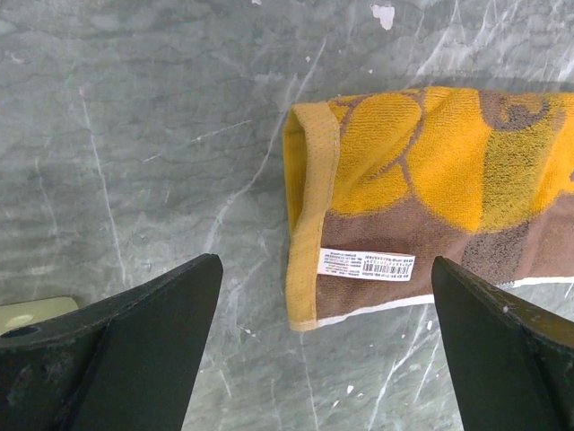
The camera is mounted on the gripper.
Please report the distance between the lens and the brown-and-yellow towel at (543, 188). 24.4 centimeters.
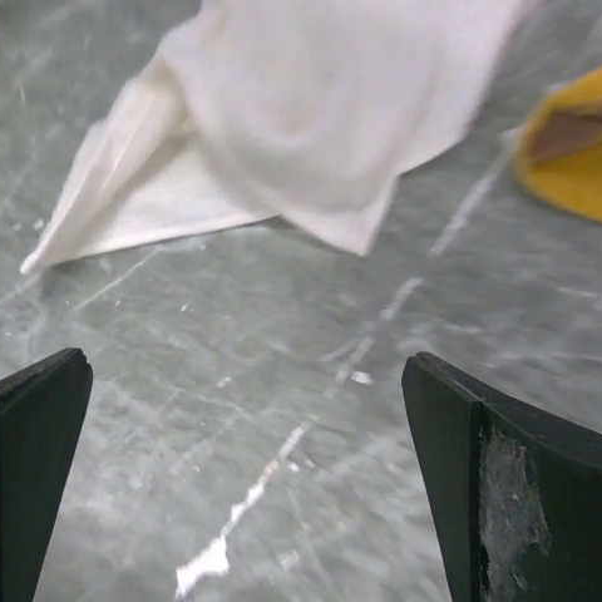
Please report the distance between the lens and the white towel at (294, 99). 29.6 centimeters.
